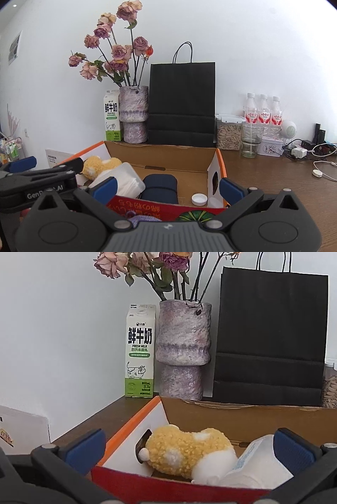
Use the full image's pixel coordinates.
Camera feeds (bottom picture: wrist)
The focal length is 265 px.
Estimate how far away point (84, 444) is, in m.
0.114
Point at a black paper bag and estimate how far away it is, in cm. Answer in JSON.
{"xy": [271, 337], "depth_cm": 57.5}
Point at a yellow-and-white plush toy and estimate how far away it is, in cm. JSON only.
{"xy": [189, 448], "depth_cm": 28.3}
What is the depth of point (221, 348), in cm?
59.5
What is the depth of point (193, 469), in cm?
26.9
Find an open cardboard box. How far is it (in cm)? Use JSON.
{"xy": [255, 421], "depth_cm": 39.9}
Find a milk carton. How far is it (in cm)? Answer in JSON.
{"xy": [140, 355], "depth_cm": 64.4}
